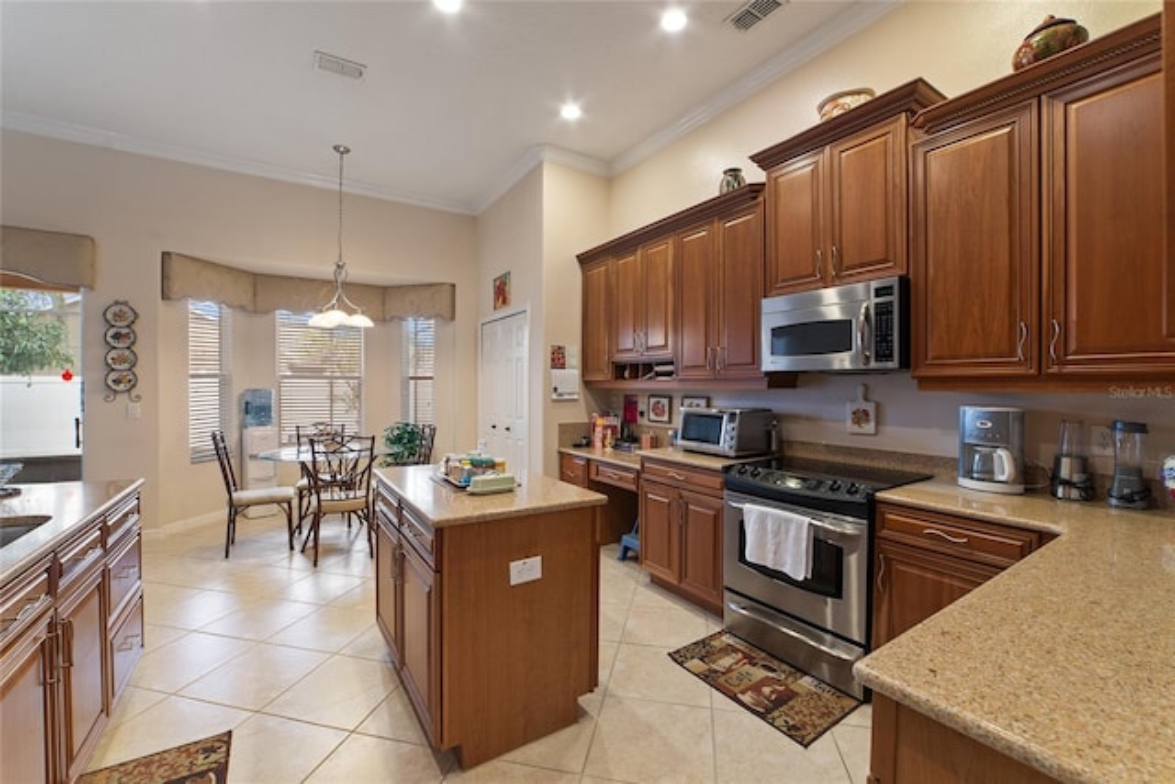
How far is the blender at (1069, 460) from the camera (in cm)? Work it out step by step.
Opposite edges: (1072, 420), (1072, 501)
Physical size ≈ 32.6 cm
Apparent size = 501 - 420 = 81 px
Focal length ≈ 510 px
Depth = focal length · physical size / apparent size = 510 · 32.6 / 81 = 205.3 cm
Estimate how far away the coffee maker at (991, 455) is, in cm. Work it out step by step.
Opposite edges: (992, 406), (992, 492)
Physical size ≈ 36.9 cm
Apparent size = 492 - 406 = 86 px
Depth = focal length · physical size / apparent size = 510 · 36.9 / 86 = 218.8 cm
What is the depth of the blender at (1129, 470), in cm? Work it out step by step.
Opposite edges: (1133, 421), (1129, 508)
Physical size ≈ 33.0 cm
Apparent size = √((1133 - 1129)² + (508 - 421)²) = 87 px
Depth = focal length · physical size / apparent size = 510 · 33.0 / 87 = 193.4 cm
